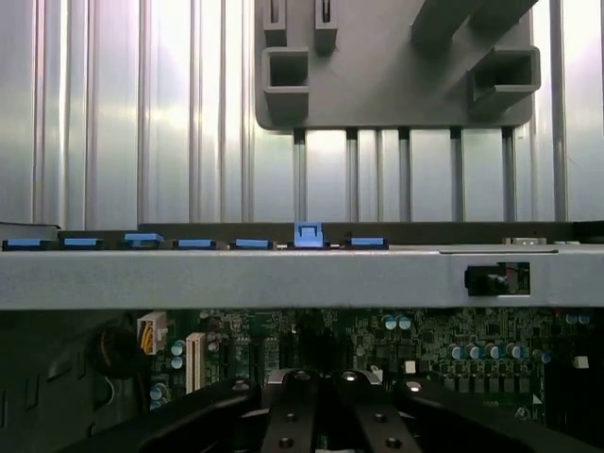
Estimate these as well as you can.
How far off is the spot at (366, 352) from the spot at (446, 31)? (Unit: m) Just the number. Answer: 0.233
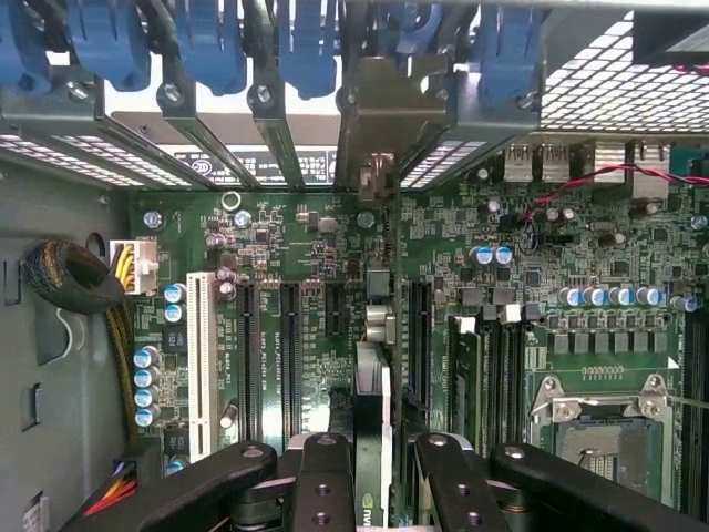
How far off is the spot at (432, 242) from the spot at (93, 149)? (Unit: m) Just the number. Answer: 0.145
